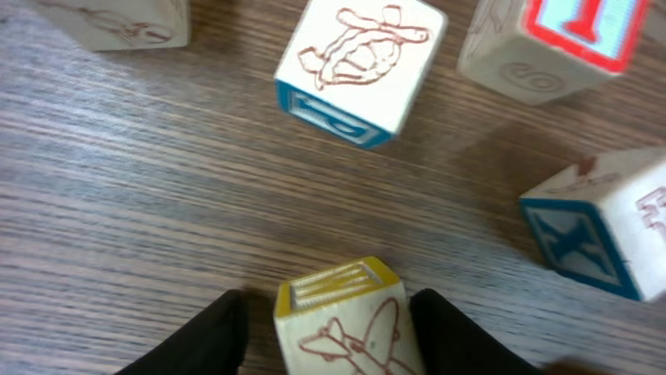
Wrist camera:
Query: am I lined up on the blue-printed cube near [359, 53] to within 3 cm
Result: Nope.
